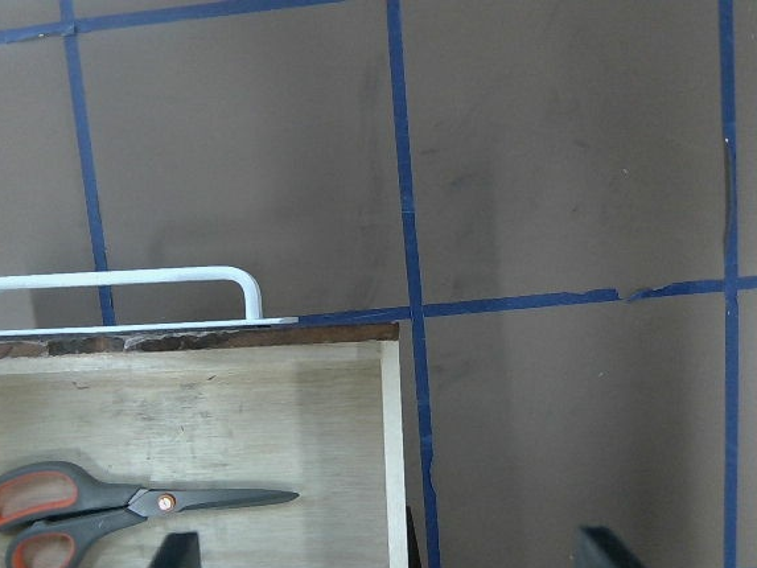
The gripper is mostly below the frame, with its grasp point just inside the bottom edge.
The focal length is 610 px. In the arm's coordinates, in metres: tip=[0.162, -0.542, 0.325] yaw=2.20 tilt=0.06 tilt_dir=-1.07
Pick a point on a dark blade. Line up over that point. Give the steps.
Dark blade: at (153, 502)
Where the gripper would land: (379, 399)
Offset right in the image ≈ -0.140 m
Offset up in the image ≈ -0.074 m
Image right, in the arm's axes = (cos(yaw), sin(yaw)) = (cos(2.20), sin(2.20)) = (-0.589, 0.808)
Image up, in the arm's axes = (-sin(yaw), cos(yaw)) = (-0.808, -0.589)
Move = offset right · image right + offset up · image up = -0.140 · (-0.589, 0.808) + (-0.074) · (-0.808, -0.589) = (0.142, -0.070) m
Goal = tip + move = (0.162, -0.542) + (0.142, -0.070) = (0.304, -0.612) m
Length of the move = √(0.142² + (-0.070)²) = 0.158 m
Lined up to begin with (within 0.02 m)? 0.158 ≥ 0.02, so no
